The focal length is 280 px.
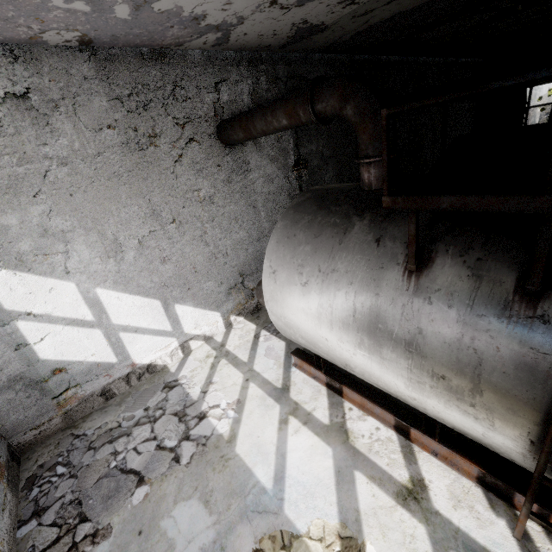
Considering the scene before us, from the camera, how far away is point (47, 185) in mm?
5066

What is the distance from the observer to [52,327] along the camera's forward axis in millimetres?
5555

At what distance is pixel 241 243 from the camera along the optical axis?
809 cm

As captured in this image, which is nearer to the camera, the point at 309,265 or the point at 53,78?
the point at 309,265

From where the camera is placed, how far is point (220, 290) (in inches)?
313

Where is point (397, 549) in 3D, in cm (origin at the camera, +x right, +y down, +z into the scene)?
(147, 332, 335)

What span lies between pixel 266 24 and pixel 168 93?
8.16 feet

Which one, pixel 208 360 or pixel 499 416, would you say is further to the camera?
pixel 208 360

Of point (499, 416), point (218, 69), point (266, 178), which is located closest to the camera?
point (499, 416)

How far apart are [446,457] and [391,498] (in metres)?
1.05

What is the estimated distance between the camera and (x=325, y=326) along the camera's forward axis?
4.27 m

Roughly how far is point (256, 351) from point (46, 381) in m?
4.48

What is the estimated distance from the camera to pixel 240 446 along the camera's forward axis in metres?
4.91

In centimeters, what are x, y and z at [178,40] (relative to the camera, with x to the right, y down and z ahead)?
(-197, -476, 557)

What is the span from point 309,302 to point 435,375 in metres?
1.94

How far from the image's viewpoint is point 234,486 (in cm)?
433

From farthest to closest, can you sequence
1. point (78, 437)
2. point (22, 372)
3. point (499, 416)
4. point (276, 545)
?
point (78, 437) > point (22, 372) > point (276, 545) > point (499, 416)

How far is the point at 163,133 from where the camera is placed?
242 inches

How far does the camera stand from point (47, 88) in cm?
481

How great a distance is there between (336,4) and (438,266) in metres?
5.88

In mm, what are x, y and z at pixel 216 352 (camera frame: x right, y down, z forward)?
(-1616, 2058, 7441)

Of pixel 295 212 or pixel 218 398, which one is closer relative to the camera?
pixel 295 212

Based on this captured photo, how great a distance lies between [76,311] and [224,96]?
6.07 m
